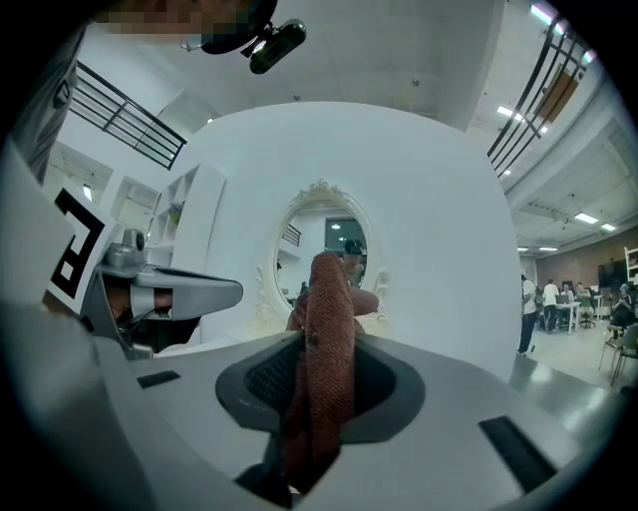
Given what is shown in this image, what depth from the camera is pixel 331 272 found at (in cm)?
9.1

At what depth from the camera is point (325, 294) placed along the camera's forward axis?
0.082 meters

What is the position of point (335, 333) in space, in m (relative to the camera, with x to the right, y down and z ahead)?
(0.006, 0.039, 0.070)

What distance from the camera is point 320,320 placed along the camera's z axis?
7.4 centimetres

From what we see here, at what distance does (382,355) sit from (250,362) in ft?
0.211

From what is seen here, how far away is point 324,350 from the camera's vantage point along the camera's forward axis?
6.8cm

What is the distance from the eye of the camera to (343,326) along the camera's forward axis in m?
0.072

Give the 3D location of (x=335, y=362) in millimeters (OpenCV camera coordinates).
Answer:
(6, 53, 65)

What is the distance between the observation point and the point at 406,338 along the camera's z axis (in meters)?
0.391

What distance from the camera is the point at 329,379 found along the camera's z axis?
0.204 feet

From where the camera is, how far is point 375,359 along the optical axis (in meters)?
0.062

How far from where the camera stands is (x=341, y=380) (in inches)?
2.45

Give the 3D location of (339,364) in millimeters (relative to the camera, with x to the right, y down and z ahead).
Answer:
(8, 54, 65)
